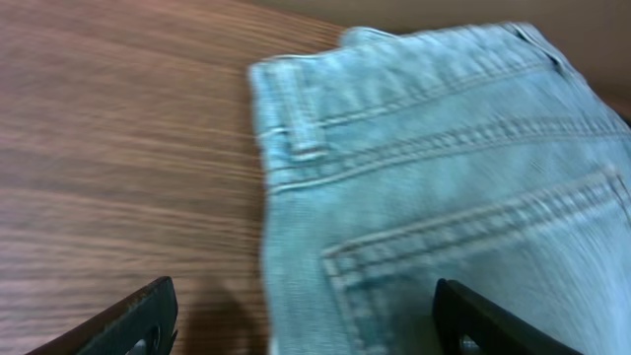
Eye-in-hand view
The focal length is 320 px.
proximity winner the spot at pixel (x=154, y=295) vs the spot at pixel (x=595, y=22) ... spot at pixel (x=154, y=295)
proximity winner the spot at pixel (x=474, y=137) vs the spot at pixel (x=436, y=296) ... spot at pixel (x=436, y=296)
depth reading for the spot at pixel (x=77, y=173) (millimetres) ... 114
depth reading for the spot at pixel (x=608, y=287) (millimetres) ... 109
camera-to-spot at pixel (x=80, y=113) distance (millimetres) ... 122
